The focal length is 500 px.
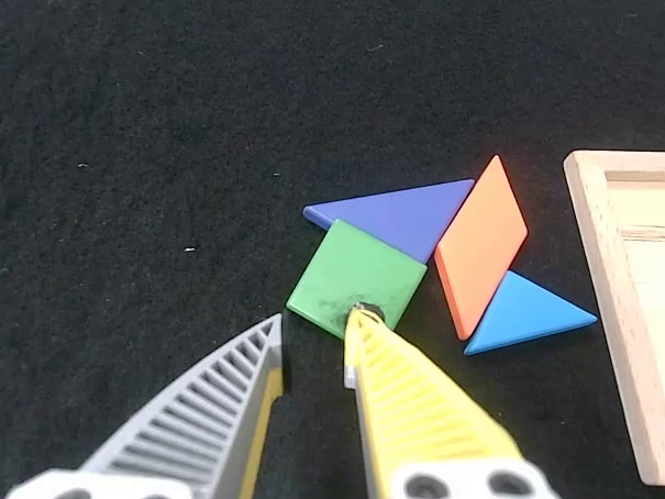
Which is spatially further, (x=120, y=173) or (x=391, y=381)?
(x=120, y=173)

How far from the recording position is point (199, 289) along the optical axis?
169 millimetres

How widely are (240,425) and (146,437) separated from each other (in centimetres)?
1.7

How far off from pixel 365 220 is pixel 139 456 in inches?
4.37

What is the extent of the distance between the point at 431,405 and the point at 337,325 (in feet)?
0.221

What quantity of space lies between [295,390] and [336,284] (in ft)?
0.119

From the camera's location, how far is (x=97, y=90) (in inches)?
7.73

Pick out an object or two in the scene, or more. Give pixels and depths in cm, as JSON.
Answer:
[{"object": "green square", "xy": [357, 277], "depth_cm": 16.2}]

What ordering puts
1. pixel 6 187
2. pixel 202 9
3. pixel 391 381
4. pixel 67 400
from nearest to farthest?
1. pixel 391 381
2. pixel 67 400
3. pixel 6 187
4. pixel 202 9

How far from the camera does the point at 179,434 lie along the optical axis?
92 mm

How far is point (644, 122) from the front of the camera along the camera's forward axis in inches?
8.41

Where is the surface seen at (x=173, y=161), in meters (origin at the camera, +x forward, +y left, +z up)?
(0.187, 0.060, 0.033)

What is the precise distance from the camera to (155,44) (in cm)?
20.8

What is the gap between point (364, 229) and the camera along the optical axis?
0.175m

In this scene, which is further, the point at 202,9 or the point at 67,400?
the point at 202,9

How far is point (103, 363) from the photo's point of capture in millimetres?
157

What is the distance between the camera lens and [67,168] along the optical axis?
0.182m

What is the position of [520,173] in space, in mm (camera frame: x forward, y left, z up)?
(199, -73, 30)
